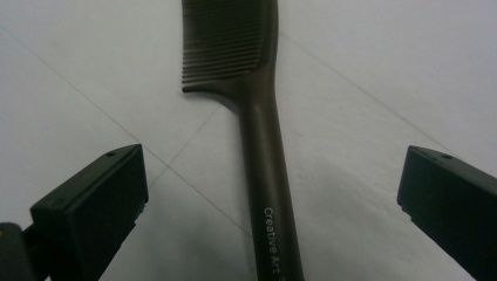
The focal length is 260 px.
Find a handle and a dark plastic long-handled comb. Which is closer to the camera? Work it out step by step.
Handle: at (270, 200), depth ≈ 11.3 cm
Dark plastic long-handled comb: at (230, 26), depth ≈ 13.9 cm
Compare the depths: 11.3 < 13.9
Closer to the camera: handle
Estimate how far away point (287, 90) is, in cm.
13.5
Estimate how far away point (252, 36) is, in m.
0.14
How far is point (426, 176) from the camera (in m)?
0.08
